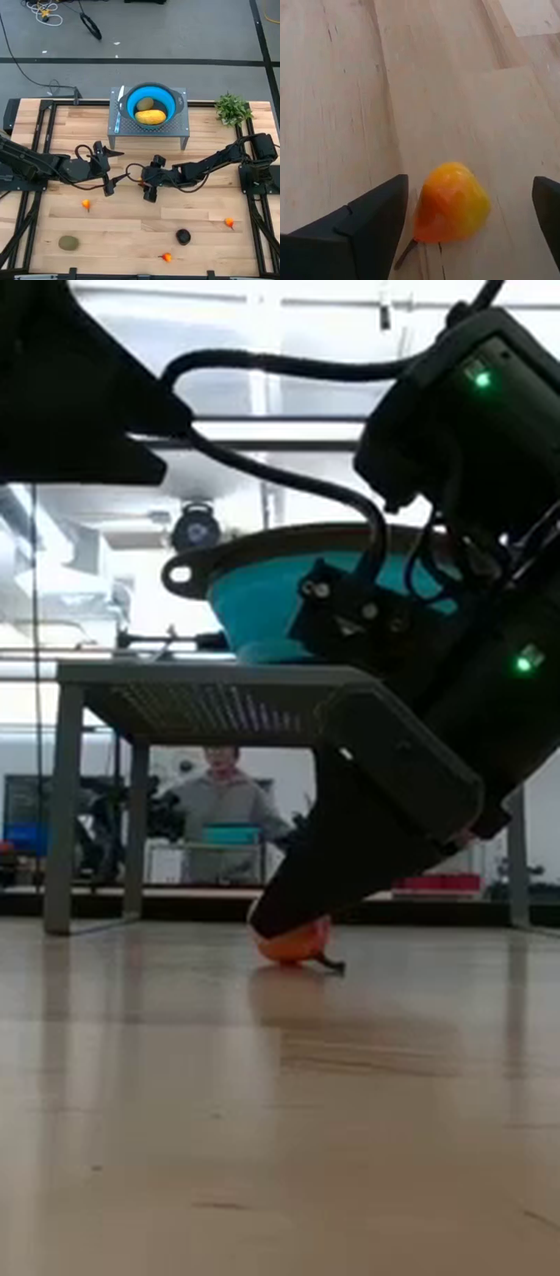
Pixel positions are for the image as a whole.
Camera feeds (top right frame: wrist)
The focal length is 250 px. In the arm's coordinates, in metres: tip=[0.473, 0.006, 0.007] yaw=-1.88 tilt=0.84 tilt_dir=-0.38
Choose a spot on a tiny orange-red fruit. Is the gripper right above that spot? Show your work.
Tiny orange-red fruit: pixel (448, 202)
Spot straight below the gripper: (476, 185)
Gap right in the picture: about -0.012 m
Gap up in the picture: about -0.008 m
Picture right, in the arm's axes = (cos(yaw), sin(yaw)) = (cos(-1.88), sin(-1.88)) = (-0.304, -0.953)
Picture up, in the arm's axes = (-sin(yaw), cos(yaw)) = (0.953, -0.304)
Move = gap right * picture right + gap up * picture up = -0.012 * (-0.304, -0.953) + (-0.008) * (0.953, -0.304) = (-0.004, 0.014) m
Target = tip + move = (0.473, 0.006) + (-0.004, 0.014) = (0.469, 0.020) m
Distance to move = sqrt((-0.004)^2 + 0.014^2) = 0.015 m
Lined up (within 0.02 m)? 0.015 < 0.02, so yes
